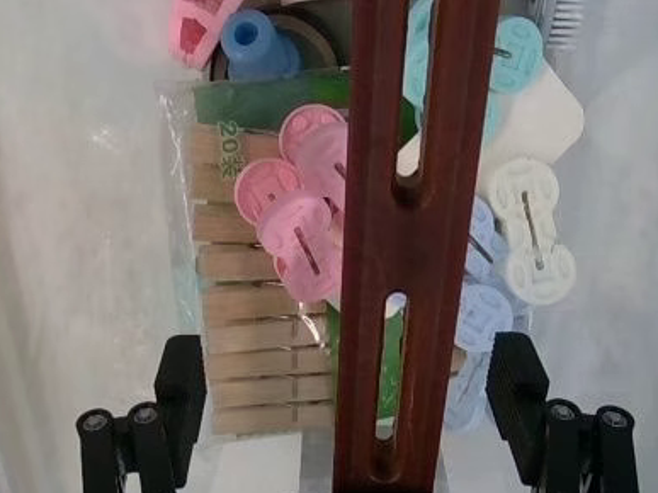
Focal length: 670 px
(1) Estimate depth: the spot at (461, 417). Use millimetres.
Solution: 283 millimetres.
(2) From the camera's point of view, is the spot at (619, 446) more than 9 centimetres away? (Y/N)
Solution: Y.
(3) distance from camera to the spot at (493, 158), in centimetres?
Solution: 25.1 centimetres.
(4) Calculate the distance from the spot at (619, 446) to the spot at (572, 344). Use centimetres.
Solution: 16.0 centimetres.
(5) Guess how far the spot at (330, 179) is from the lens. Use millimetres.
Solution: 232 millimetres.
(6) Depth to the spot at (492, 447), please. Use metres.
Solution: 0.309 metres.
